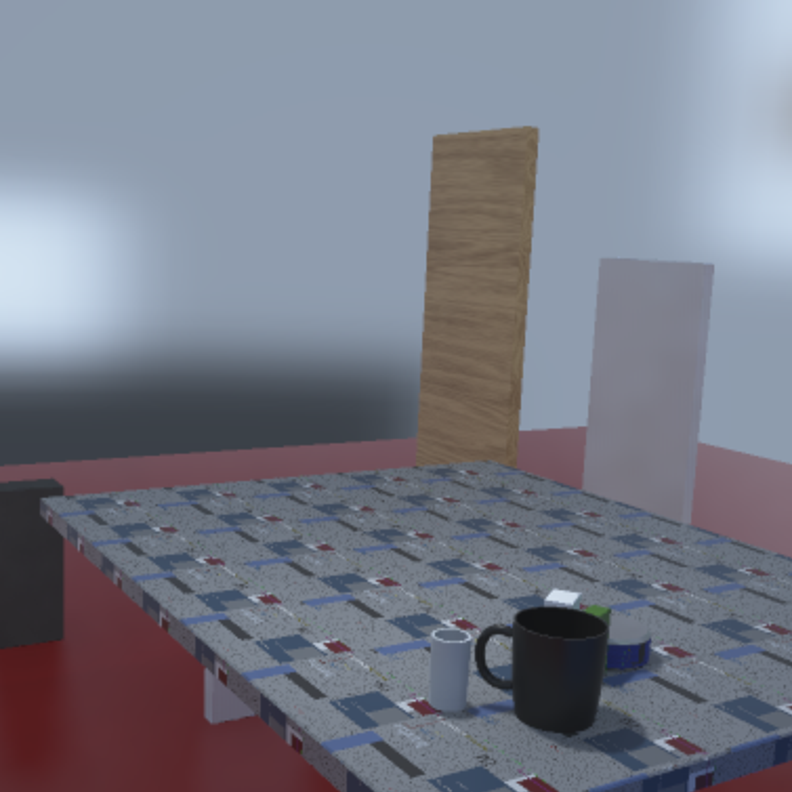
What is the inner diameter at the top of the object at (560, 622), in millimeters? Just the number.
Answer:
83
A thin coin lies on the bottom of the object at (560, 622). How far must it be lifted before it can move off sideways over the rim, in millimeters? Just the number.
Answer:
83
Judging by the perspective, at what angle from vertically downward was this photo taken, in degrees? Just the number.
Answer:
82
